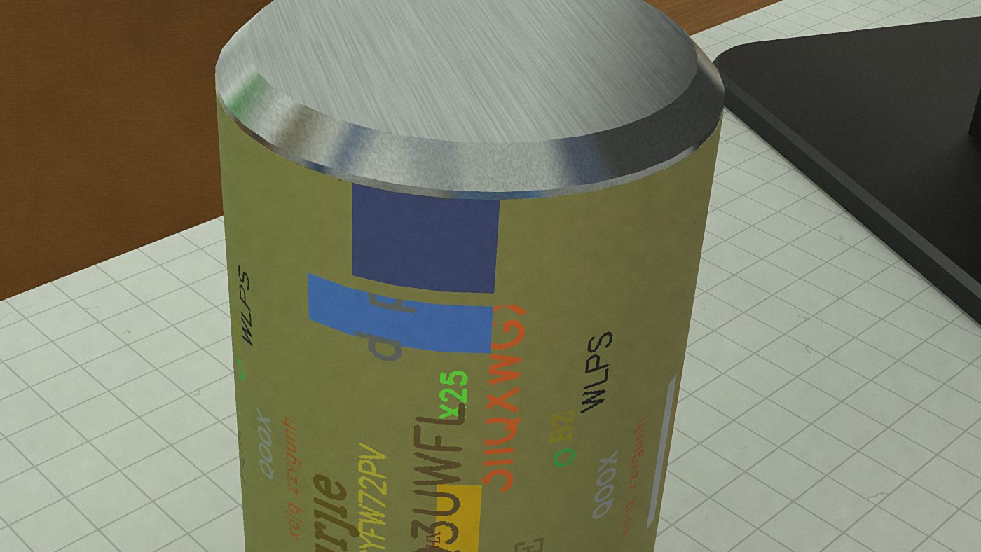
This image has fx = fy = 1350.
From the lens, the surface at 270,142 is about sixteen centimetres away.
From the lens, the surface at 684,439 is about thirty centimetres away.
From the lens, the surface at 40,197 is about one hundred twenty-four centimetres away.
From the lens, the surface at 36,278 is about one hundred twenty-eight centimetres away.
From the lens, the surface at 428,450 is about seventeen centimetres away.
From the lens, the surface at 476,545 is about eighteen centimetres away.
